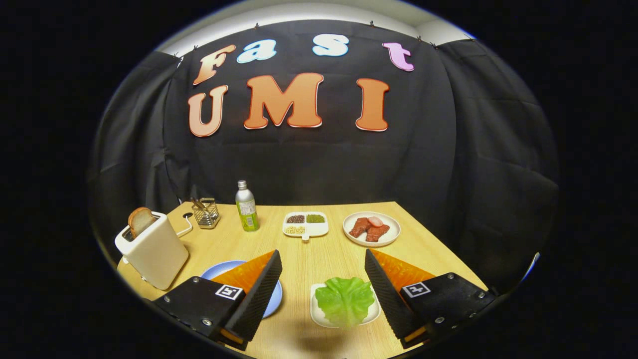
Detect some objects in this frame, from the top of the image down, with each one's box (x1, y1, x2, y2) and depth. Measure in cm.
- orange letter: [244, 73, 323, 129], 60.4 cm
- orange letter: [355, 78, 389, 132], 66.4 cm
- orange letter: [188, 85, 228, 137], 65.4 cm
- green white bottle: [235, 180, 259, 231], 47.3 cm
- metal wire basket: [191, 197, 220, 229], 49.0 cm
- white round plate: [343, 211, 401, 247], 47.7 cm
- white divided tray: [282, 211, 328, 241], 53.2 cm
- red meat piece: [349, 217, 372, 238], 53.6 cm
- red meat piece: [366, 225, 390, 242], 49.0 cm
- blue plate: [201, 260, 283, 318], 24.7 cm
- green lettuce: [315, 277, 375, 328], 24.0 cm

